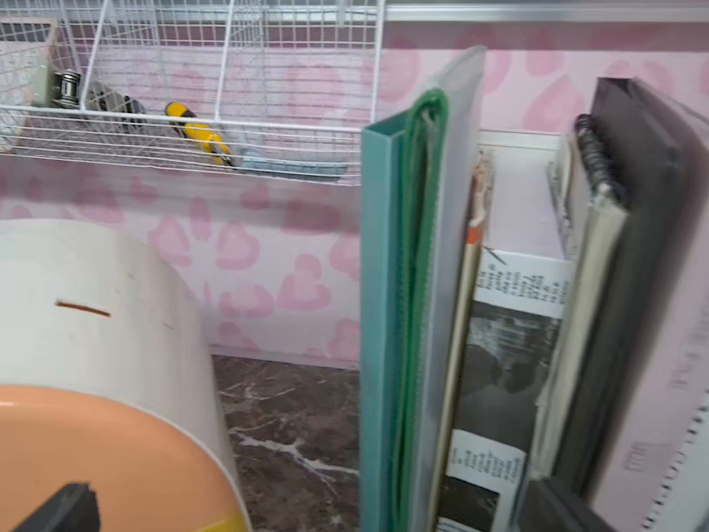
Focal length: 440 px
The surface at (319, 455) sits 427 mm from the camera.
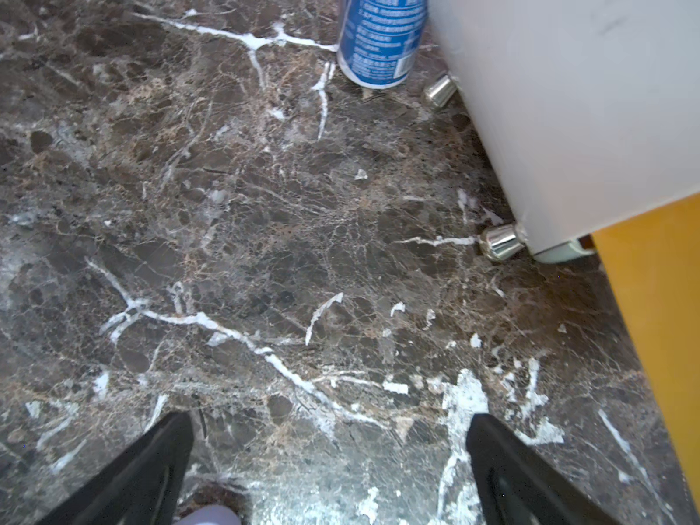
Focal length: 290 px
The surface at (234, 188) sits 217 mm from the camera.
